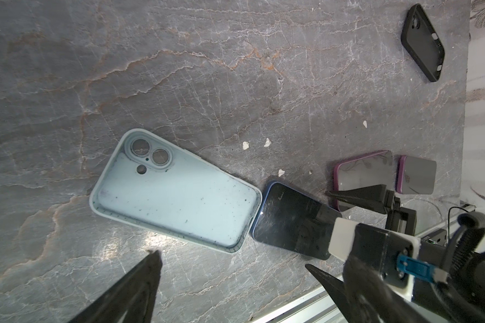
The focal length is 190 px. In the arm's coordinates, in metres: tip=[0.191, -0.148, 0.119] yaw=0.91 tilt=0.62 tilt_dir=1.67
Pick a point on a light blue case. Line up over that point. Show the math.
Light blue case: pixel (186, 200)
Spot straight below the gripper: (200, 203)
Gap right in the image ~ -0.015 m
Gap up in the image ~ 0.005 m
Image right, in the arm's axes = (cos(yaw), sin(yaw)) = (cos(0.91), sin(0.91)) = (0.614, 0.790)
Image up, in the arm's axes = (-sin(yaw), cos(yaw)) = (-0.790, 0.614)
Move = gap right * image right + gap up * image up = -0.015 * (0.614, 0.790) + 0.005 * (-0.790, 0.614) = (-0.013, -0.009) m
Goal = tip + move = (0.191, -0.148) + (-0.013, -0.009) = (0.178, -0.157) m
Length of the move = sqrt((-0.013)**2 + (-0.009)**2) = 0.016 m
Lined up already (within 0.02 m)? 0.016 < 0.02, so yes
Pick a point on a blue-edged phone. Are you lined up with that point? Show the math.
Blue-edged phone: pixel (293, 224)
Spot straight below the gripper: (200, 203)
Gap right in the image ~ 0.117 m
Gap up in the image ~ -0.040 m
Image right, in the arm's axes = (cos(yaw), sin(yaw)) = (cos(0.91), sin(0.91)) = (0.614, 0.790)
Image up, in the arm's axes = (-sin(yaw), cos(yaw)) = (-0.790, 0.614)
Move = gap right * image right + gap up * image up = 0.117 * (0.614, 0.790) + (-0.040) * (-0.790, 0.614) = (0.103, 0.068) m
Goal = tip + move = (0.191, -0.148) + (0.103, 0.068) = (0.294, -0.080) m
Length of the move = sqrt(0.103**2 + 0.068**2) = 0.123 m
Lined up (within 0.02 m)? 0.123 >= 0.02, so no
